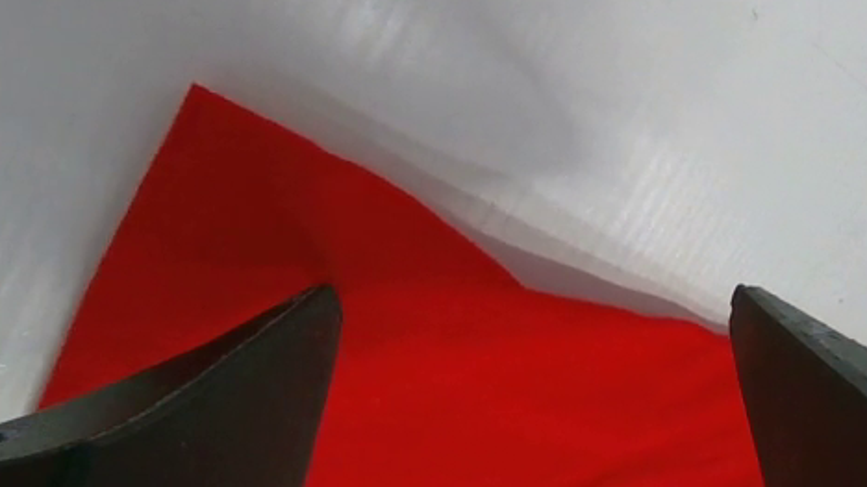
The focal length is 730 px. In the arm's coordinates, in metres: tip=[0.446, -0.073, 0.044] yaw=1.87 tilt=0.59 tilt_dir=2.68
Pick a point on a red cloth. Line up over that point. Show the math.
Red cloth: at (532, 478)
Spot straight below the gripper: (498, 258)
Gap right in the image: about 0.011 m
Gap up in the image: about -0.078 m
Image right, in the arm's axes = (cos(yaw), sin(yaw)) = (cos(1.87), sin(1.87)) = (-0.295, 0.956)
Image up, in the arm's axes = (-sin(yaw), cos(yaw)) = (-0.956, -0.295)
Move = gap right * image right + gap up * image up = 0.011 * (-0.295, 0.956) + (-0.078) * (-0.956, -0.295) = (0.071, 0.034) m
New position = tip + move = (0.446, -0.073) + (0.071, 0.034) = (0.517, -0.039) m
Distance to move = sqrt(0.071^2 + 0.034^2) = 0.079 m
Lined up before moving (within 0.02 m)? 0.079 >= 0.02, so no
